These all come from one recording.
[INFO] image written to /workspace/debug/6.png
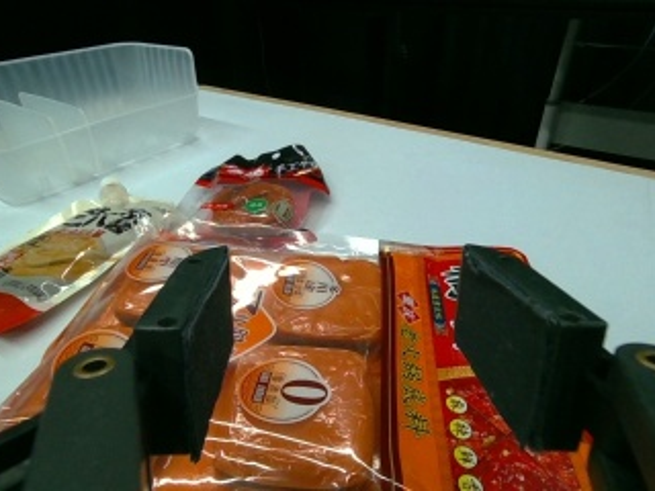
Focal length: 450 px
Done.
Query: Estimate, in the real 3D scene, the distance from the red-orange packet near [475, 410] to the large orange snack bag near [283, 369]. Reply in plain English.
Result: About 81 mm apart.
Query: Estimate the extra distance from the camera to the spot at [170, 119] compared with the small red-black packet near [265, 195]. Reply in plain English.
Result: 131 mm farther.
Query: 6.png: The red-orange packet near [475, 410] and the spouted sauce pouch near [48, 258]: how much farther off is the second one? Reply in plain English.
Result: Close to 86 mm.
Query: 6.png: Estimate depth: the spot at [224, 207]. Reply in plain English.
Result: It's about 316 mm away.
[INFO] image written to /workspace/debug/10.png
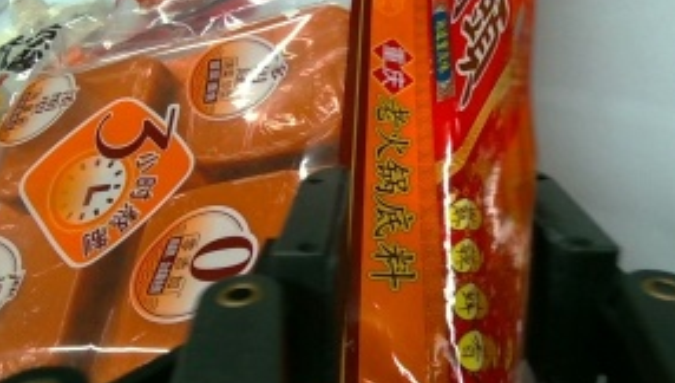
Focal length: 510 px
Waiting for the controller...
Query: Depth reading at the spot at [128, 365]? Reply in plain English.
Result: Approximately 127 mm.
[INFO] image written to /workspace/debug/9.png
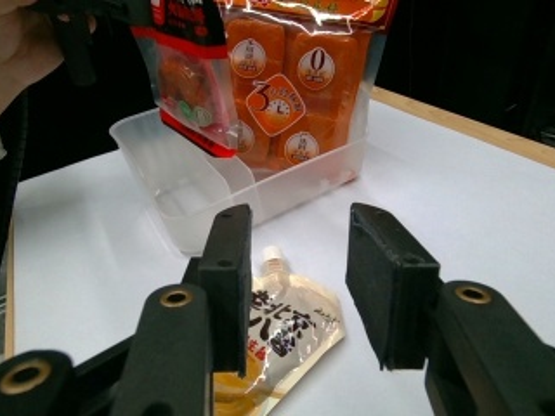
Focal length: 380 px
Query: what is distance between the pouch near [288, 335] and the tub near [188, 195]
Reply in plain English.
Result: Approximately 226 mm.
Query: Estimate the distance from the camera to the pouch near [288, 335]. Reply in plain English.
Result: About 247 mm.
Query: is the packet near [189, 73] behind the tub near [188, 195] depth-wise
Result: no
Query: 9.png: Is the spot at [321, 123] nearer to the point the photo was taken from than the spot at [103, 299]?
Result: no
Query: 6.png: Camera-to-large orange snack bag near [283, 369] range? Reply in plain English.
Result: The depth is 188 mm.
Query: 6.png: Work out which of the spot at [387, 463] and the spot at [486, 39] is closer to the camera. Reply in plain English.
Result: The spot at [387, 463].
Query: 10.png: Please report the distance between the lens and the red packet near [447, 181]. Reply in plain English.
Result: About 136 mm.
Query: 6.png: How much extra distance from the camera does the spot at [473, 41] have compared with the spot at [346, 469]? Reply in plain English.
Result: About 1798 mm further away.
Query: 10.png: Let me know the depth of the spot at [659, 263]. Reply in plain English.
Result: 115 mm from the camera.
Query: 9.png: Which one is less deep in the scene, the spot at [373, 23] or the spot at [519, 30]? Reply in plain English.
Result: The spot at [373, 23] is nearer the lens.
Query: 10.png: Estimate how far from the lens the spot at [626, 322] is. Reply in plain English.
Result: 62 mm, roughly.
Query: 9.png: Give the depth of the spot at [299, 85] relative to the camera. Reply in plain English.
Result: Roughly 372 mm.
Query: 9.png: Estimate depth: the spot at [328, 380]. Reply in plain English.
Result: I'd say 236 mm.
